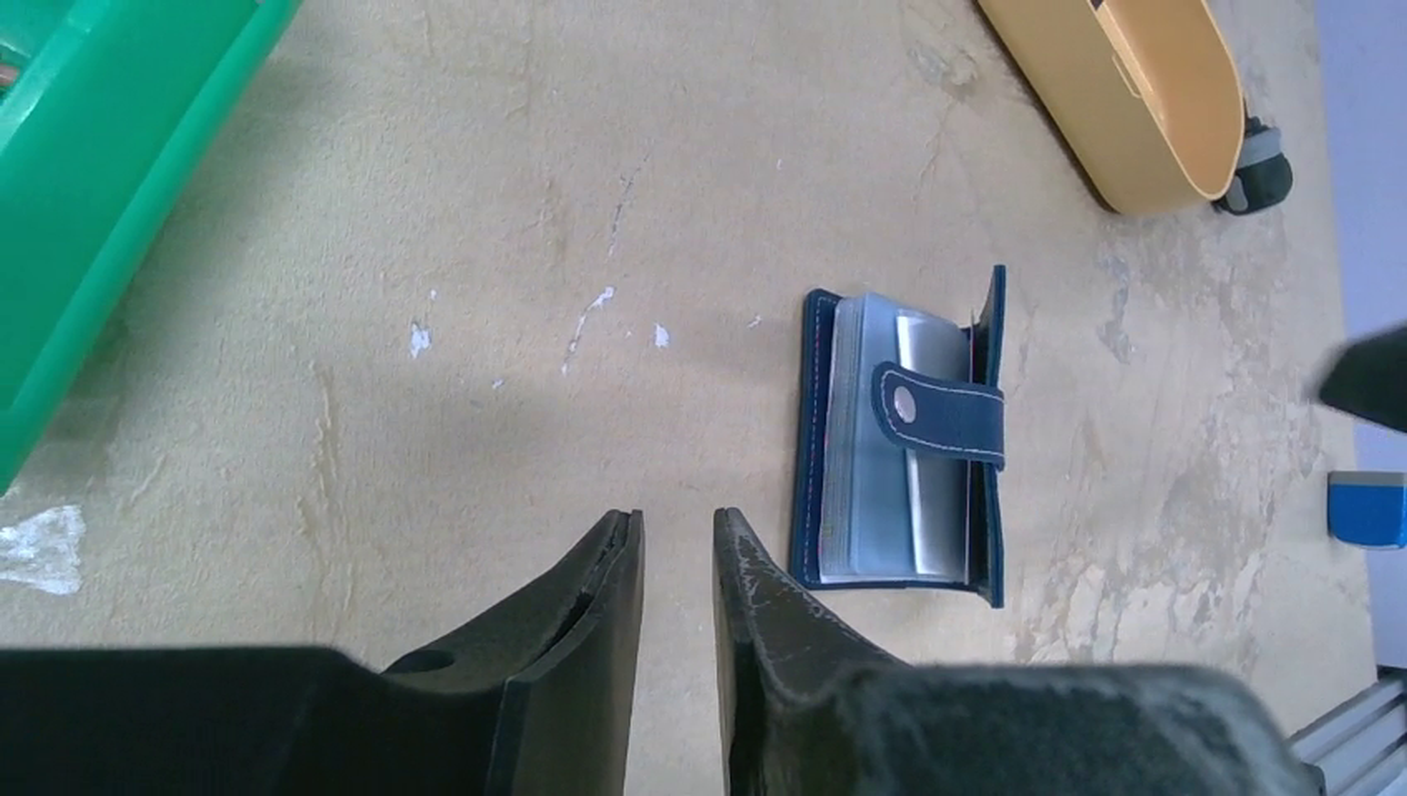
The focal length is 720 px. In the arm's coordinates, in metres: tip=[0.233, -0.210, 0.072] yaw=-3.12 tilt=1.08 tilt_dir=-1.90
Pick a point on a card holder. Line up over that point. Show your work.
Card holder: pixel (876, 531)
Going straight down, the gripper lands at: (565, 520)
Gap right in the image ≈ 0.103 m
Gap up in the image ≈ -0.004 m
Image right, in the arm's axes = (cos(yaw), sin(yaw)) = (cos(-3.12), sin(-3.12)) = (-1.000, -0.022)
Image up, in the arm's axes = (-sin(yaw), cos(yaw)) = (0.022, -1.000)
Move = gap right × image right + gap up × image up = 0.103 × (-1.000, -0.022) + (-0.004) × (0.022, -1.000) = (-0.103, 0.002) m
Goal = tip + move = (0.233, -0.210) + (-0.103, 0.002) = (0.130, -0.208) m
Distance to move = √((-0.103)² + 0.002²) = 0.103 m
Already lined up (within 0.02 m)? 0.103 ≥ 0.02, so no
